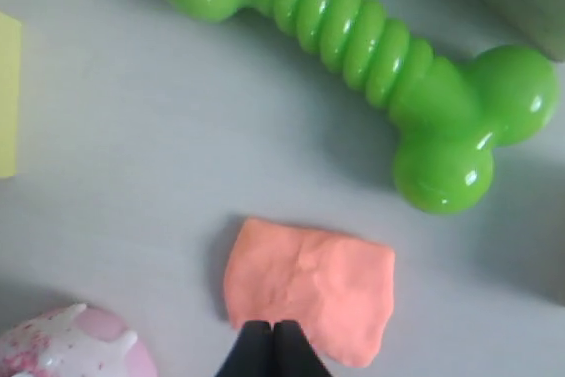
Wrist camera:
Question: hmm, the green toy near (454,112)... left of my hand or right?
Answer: right

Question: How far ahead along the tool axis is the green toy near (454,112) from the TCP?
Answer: approximately 54 millimeters

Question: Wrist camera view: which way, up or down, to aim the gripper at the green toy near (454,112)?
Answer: up

